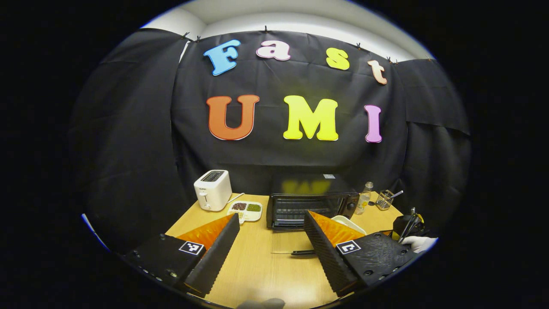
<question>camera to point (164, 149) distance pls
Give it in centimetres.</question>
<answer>Around 57.1 centimetres</answer>
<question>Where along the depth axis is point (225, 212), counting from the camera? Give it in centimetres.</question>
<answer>Around 52.8 centimetres</answer>
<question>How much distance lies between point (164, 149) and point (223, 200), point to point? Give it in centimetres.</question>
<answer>Around 45.8 centimetres</answer>
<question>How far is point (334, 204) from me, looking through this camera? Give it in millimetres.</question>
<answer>Around 465 millimetres</answer>
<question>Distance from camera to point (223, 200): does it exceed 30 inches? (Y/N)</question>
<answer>N</answer>
